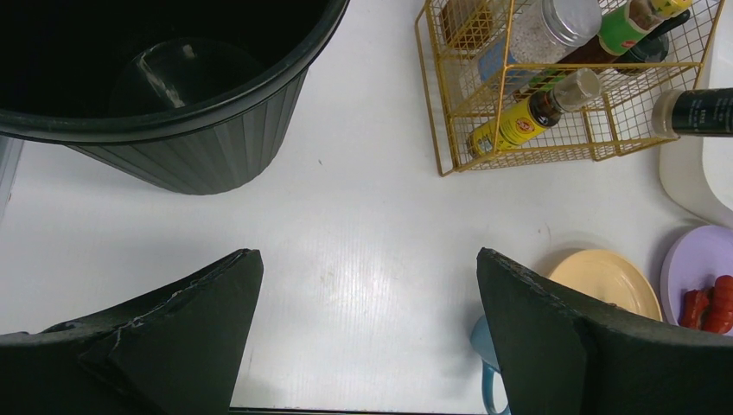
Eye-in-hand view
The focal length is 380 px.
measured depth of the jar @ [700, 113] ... 282mm
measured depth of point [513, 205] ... 498mm
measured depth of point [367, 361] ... 423mm
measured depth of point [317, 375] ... 407mm
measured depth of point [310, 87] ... 451mm
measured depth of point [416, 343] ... 439mm
